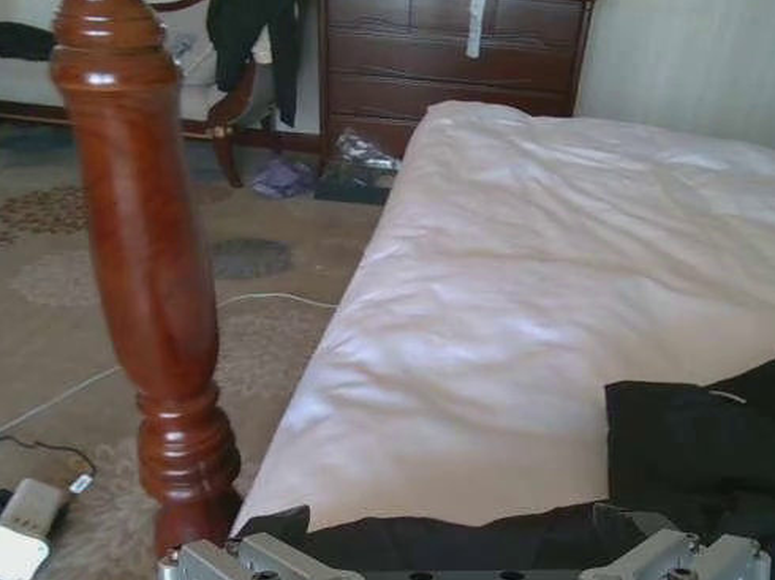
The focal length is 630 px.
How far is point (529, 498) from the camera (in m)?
0.40
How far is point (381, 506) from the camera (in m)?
0.38
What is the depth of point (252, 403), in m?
1.49
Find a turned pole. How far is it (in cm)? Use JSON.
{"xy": [113, 70], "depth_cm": 43.4}
